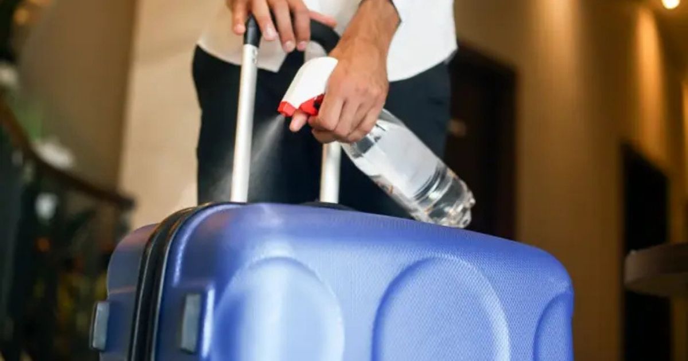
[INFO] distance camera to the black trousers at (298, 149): 154.5 cm
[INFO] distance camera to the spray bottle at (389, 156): 151.7 cm
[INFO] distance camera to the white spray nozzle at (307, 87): 129.7 cm
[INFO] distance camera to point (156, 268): 115.0 cm
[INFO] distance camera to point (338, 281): 112.7 cm
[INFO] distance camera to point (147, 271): 116.4 cm
